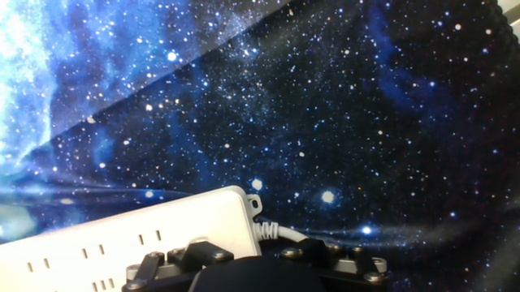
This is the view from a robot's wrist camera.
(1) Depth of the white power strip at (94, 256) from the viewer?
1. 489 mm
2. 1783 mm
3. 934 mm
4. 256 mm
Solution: 4.
